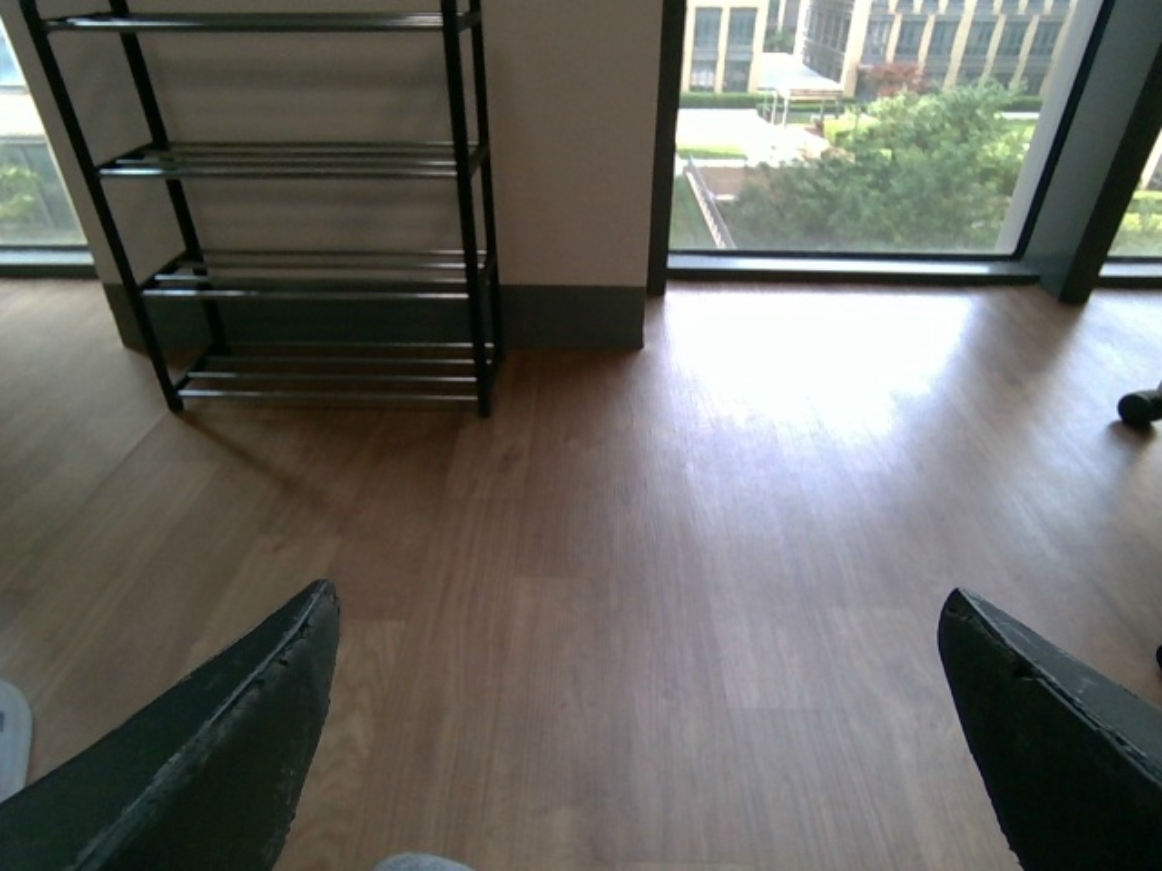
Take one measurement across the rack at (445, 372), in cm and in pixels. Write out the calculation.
Physical size ≈ 54.2 cm
Opposite edges: (95, 207), (492, 207)
Apparent size = 492 − 95 = 397 px
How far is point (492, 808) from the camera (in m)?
0.580
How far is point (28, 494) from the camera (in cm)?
90.8
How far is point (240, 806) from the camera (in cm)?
7.5
